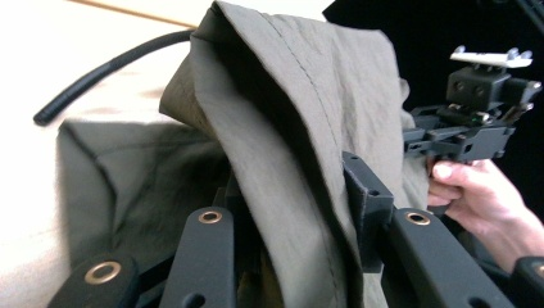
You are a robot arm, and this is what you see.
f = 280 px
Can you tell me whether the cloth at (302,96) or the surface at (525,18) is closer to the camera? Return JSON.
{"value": "cloth at (302,96)"}

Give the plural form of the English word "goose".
geese

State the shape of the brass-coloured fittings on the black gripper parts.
round, ring-like

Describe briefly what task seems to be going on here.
gripping and handling fabric

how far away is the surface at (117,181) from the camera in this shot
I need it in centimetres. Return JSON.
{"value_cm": 11.0}

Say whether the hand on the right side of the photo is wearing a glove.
No, the hand is bare.

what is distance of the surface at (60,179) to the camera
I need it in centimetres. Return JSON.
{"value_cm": 10.9}

